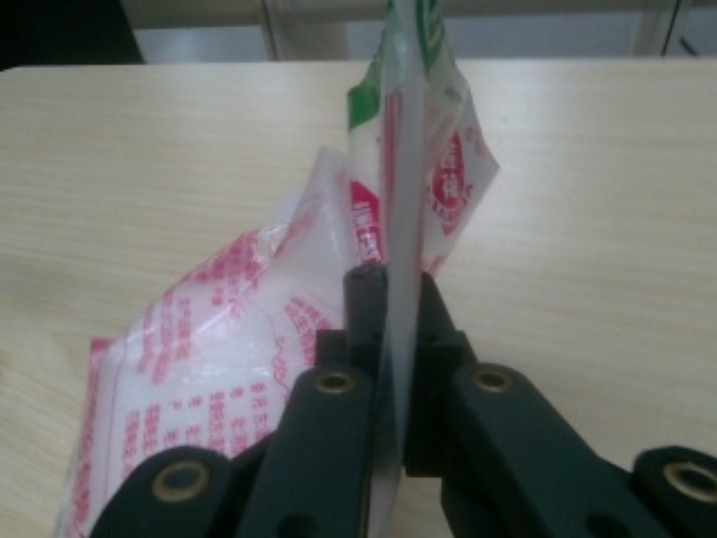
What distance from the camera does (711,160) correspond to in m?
0.276

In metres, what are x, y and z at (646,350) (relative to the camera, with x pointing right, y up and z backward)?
(0.113, -0.032, -0.195)

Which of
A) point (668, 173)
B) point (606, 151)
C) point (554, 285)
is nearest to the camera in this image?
point (554, 285)

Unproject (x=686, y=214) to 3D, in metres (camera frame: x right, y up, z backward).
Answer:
(0.162, 0.027, -0.247)

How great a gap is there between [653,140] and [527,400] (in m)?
0.292

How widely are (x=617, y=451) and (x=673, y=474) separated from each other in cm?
12.7

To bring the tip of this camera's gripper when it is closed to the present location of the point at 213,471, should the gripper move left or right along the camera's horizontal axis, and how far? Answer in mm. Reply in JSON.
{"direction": "left", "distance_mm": 21}

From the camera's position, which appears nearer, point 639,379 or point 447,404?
point 447,404

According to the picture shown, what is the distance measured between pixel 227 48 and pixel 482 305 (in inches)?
96.52

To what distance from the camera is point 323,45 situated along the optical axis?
202.3 centimetres

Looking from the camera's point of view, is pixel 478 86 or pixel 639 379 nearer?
pixel 639 379

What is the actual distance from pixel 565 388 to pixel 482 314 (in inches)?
1.78

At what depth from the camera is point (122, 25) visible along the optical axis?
1.304m

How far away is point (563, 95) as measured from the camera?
0.352m

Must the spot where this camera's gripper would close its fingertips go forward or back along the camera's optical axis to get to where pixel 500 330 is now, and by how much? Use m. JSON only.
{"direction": "forward", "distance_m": 0.095}

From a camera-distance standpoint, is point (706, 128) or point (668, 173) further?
point (706, 128)

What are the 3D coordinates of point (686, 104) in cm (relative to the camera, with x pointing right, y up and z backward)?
(21.2, 10.6, -32.2)

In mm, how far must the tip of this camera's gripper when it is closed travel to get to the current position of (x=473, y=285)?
126

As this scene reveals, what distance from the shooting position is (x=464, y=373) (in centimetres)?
7.4

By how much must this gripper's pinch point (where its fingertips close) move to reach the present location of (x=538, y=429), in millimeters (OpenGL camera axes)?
(19, -11, 51)

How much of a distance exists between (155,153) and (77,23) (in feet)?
3.552

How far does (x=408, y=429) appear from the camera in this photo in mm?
80

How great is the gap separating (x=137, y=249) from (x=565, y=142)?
0.267 meters

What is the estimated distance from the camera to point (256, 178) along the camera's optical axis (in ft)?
1.044

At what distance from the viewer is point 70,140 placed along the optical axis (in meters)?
0.395

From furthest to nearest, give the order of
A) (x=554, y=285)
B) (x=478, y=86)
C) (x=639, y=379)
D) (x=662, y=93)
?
(x=478, y=86), (x=662, y=93), (x=554, y=285), (x=639, y=379)

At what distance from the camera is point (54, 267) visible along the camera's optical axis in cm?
27.2
